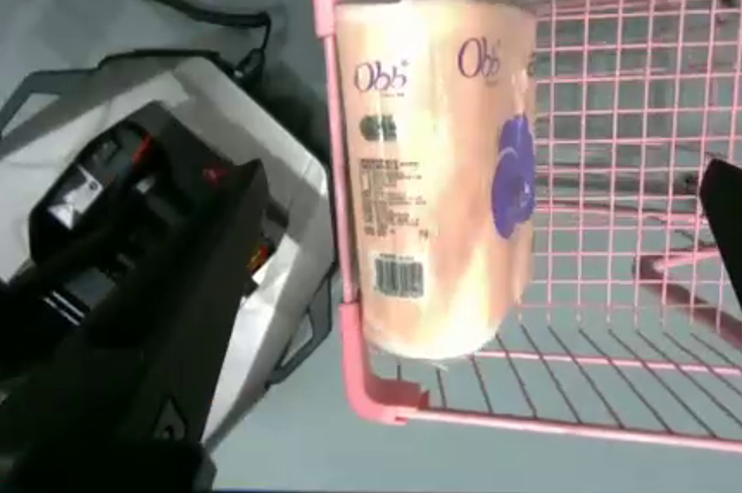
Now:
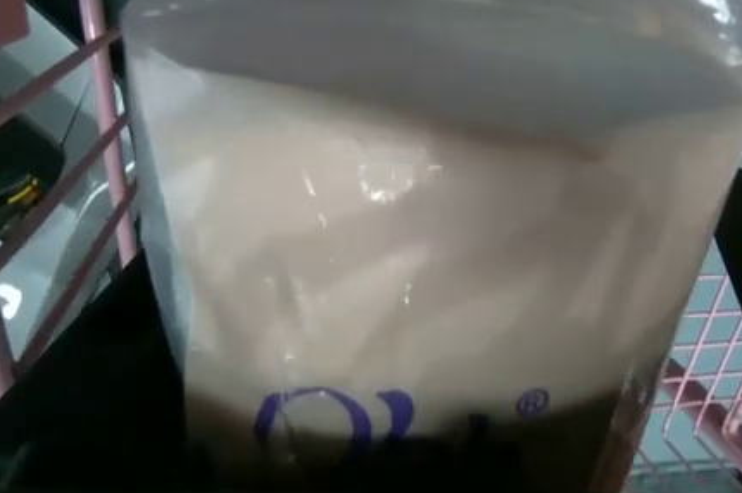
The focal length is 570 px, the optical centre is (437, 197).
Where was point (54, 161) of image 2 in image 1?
[284, 223]
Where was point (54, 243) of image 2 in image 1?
[280, 282]
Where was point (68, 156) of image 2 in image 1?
[293, 219]
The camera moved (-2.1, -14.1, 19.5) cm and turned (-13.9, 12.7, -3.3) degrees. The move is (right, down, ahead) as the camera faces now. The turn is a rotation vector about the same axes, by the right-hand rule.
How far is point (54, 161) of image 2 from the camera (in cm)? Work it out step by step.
In image 1: (284, 223)
Lens distortion: small
Corrected for the turn = (284, 223) rotated by (13.9, -12.7, 3.3) degrees = (135, 65)
Shift in y = 65 − 161 = -96 px
Pixels from centre = 65 − 197 = -132 px
Depth = (focal length × move down − pixels from centre × move ahead) / shift = (570 × (-14.1) − (-132) × 19.5) / (-96) = (-8037 − (-2574)) / (-96) = -5463 / (-96) = 56.9 cm
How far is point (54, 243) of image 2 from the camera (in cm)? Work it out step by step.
In image 1: (280, 282)
Lens distortion: small
Corrected for the turn = (280, 282) rotated by (13.9, -12.7, 3.3) degrees = (132, 130)
Shift in y = 130 − 243 = -113 px
Pixels from centre = 130 − 197 = -67 px
Depth = (focal length × move down − pixels from centre × move ahead) / shift = (570 × (-14.1) − (-67) × 19.5) / (-113) = (-8037 − (-1306.5)) / (-113) = -6730.5 / (-113) = 59.6 cm
